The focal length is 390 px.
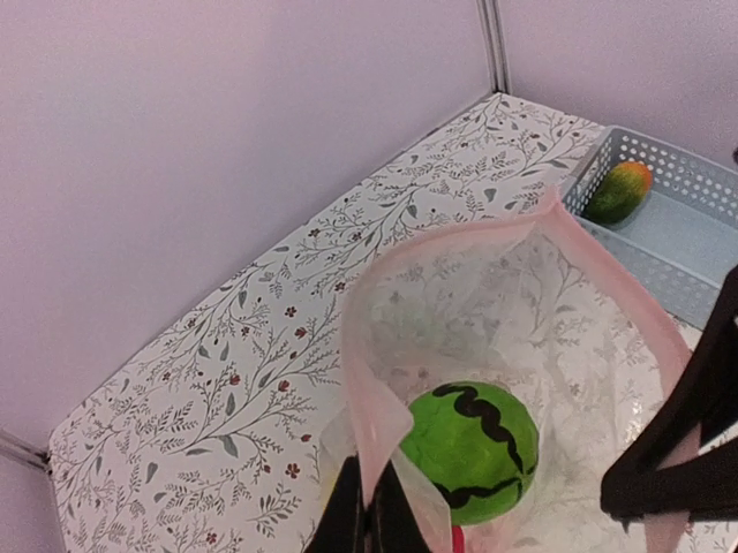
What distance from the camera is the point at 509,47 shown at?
686 millimetres

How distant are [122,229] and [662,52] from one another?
0.849 m

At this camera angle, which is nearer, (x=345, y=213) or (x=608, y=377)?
(x=608, y=377)

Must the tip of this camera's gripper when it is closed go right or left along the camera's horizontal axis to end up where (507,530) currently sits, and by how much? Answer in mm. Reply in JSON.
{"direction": "right", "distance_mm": 125}

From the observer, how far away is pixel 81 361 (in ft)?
1.633

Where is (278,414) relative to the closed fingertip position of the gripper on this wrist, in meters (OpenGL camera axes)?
(-0.101, -0.111, -0.332)

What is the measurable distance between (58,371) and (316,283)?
0.445 m

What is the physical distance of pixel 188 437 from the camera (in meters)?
0.435

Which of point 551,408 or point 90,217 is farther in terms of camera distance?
point 90,217

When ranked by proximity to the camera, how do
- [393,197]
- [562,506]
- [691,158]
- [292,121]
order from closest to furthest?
[562,506] < [691,158] < [292,121] < [393,197]

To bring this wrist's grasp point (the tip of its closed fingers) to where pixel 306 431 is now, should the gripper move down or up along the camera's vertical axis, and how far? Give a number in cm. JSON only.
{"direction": "down", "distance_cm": 12.1}

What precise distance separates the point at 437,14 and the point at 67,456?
0.976 metres

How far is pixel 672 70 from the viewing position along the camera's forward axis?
437 mm

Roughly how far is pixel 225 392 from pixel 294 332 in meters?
0.120

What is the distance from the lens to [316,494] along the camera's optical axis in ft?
1.158

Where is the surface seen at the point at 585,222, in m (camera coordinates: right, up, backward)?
(0.231, 0.052, -0.369)

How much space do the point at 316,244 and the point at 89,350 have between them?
402 mm

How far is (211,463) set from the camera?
15.90 inches

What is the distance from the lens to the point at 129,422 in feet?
1.552

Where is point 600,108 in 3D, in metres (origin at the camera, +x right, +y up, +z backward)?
(0.442, 0.309, -0.609)

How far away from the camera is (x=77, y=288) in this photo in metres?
0.451

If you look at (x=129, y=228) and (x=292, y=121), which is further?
(x=292, y=121)

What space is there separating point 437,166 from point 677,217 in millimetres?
383

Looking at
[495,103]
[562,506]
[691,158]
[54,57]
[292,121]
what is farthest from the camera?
[495,103]

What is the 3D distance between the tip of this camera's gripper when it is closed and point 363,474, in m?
0.015

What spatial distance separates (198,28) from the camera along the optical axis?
1.290ft

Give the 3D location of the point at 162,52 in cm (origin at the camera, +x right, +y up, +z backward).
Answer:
(-24.7, 26.7, -38.2)
